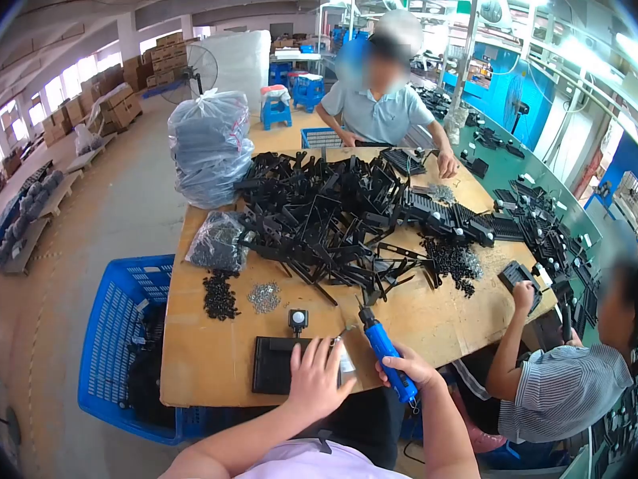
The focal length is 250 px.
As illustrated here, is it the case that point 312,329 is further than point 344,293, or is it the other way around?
point 344,293

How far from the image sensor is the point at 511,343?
0.414 metres

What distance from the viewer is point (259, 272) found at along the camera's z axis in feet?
2.041

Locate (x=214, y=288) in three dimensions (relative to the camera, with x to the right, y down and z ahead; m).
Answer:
(-0.264, 0.124, 0.576)

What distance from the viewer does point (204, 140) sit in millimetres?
587

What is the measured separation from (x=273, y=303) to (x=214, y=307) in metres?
0.149

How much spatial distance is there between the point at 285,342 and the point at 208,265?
29.8 cm

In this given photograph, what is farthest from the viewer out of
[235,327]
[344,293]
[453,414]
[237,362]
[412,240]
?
[412,240]

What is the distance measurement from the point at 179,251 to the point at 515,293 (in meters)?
0.976

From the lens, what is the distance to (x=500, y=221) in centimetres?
77.4

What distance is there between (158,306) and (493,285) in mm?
1296

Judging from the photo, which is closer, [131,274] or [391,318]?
[391,318]

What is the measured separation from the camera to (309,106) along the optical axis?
327.5 cm

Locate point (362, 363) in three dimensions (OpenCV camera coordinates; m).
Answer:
(0.095, 0.270, 0.486)

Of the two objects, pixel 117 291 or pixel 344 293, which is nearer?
pixel 344 293

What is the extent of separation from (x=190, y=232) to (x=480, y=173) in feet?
4.366

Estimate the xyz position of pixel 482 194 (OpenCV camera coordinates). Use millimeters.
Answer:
(730, -205, 907)

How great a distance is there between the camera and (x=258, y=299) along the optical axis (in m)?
0.572

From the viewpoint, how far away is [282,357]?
441mm

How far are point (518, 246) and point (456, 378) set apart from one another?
0.557 m

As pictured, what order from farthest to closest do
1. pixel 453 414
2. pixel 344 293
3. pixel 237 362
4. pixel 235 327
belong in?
1. pixel 344 293
2. pixel 235 327
3. pixel 237 362
4. pixel 453 414

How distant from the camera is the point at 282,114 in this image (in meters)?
2.869

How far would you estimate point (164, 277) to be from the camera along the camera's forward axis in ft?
2.657
